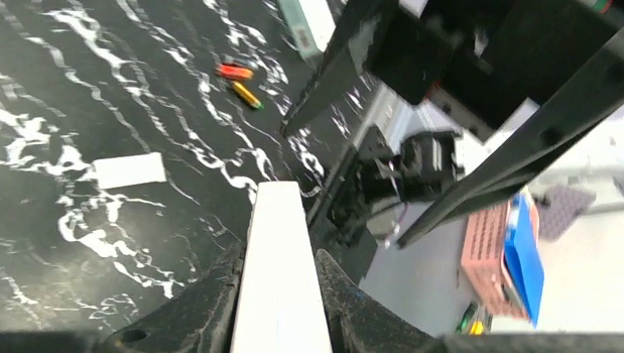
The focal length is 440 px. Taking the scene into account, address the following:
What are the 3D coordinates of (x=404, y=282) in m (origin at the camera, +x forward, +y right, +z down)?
(0.701, 0.148, 0.171)

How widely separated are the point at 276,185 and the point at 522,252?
829 millimetres

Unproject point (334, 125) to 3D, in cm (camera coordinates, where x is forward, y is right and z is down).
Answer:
(62.1, 3.0, -7.1)

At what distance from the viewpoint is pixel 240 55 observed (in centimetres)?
49.8

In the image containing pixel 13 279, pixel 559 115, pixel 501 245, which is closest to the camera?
pixel 559 115

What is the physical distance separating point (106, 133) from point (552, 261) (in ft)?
9.536

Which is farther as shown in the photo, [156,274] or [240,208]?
[240,208]

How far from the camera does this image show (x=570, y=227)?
283.2 cm

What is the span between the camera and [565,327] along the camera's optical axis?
2350mm

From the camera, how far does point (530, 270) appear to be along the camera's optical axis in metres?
0.909

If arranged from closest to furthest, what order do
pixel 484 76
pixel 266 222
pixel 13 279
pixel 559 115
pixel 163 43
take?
pixel 266 222 < pixel 559 115 < pixel 484 76 < pixel 13 279 < pixel 163 43

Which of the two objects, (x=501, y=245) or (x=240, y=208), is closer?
(x=240, y=208)

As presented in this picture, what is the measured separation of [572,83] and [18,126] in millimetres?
341

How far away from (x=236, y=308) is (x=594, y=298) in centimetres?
285.1

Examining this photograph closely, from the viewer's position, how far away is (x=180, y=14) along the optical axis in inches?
17.40

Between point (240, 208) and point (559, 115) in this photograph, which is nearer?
point (559, 115)

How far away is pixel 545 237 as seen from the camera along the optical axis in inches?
111.45

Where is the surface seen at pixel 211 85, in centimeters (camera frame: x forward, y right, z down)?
(45.7, -10.6, -9.5)

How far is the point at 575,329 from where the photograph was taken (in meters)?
2.313

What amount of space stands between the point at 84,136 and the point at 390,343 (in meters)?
0.341

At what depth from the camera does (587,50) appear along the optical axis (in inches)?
7.23

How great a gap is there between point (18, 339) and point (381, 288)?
644mm

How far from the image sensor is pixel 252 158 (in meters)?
0.484
